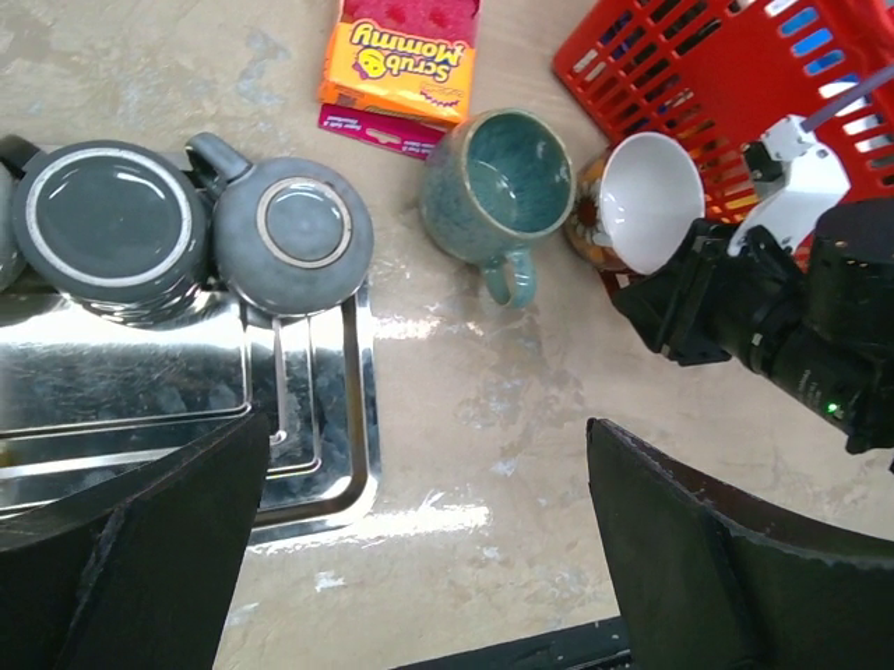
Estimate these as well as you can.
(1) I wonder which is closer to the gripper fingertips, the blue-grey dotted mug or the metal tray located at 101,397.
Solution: metal tray
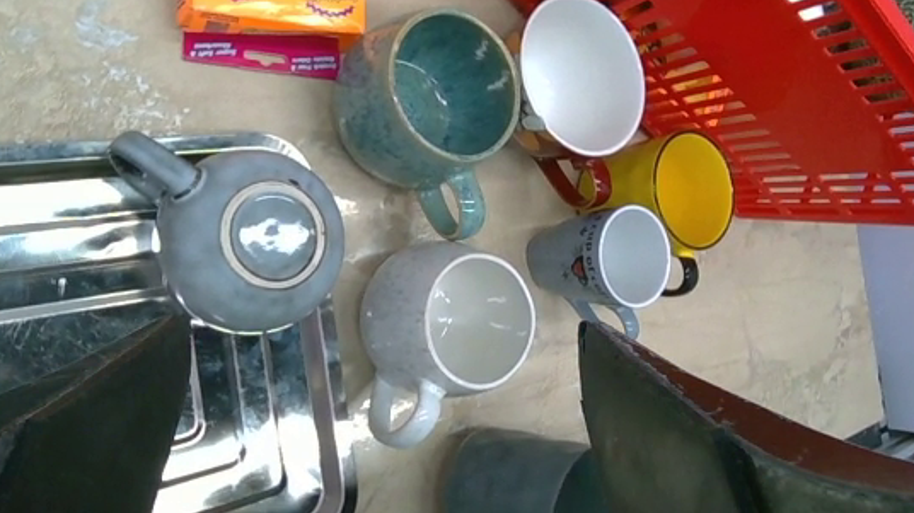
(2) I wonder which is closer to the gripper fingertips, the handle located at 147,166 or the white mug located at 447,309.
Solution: handle
